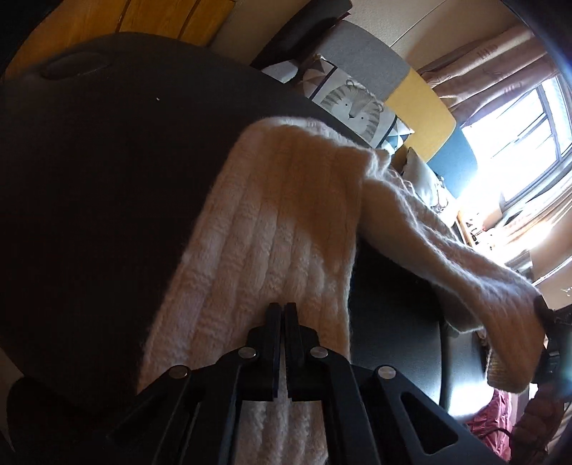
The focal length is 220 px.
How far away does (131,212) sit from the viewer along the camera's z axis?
13.9 cm

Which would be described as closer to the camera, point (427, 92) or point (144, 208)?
point (144, 208)

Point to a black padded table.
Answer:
(89, 179)

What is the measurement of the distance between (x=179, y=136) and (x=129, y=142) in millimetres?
56

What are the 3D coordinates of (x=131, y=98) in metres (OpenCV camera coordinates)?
(-0.204, -0.204, 0.195)

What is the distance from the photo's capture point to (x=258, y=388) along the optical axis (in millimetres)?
69

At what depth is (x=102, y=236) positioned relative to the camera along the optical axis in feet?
0.395

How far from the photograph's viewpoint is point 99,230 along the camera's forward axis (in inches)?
4.79

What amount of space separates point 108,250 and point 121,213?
0.032 meters

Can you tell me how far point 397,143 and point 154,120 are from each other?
3.069 ft

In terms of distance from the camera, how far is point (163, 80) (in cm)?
24.4

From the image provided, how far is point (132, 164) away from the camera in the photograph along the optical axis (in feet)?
0.524

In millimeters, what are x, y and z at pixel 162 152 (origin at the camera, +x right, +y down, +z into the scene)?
(-117, -95, 180)

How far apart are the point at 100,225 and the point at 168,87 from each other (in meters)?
0.262

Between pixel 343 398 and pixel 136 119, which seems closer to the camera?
pixel 343 398

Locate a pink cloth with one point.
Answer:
[490, 419]

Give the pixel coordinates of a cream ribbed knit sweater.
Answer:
(286, 222)

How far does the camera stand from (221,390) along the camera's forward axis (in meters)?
0.064

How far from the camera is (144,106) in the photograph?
200mm

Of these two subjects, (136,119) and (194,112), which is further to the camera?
(194,112)
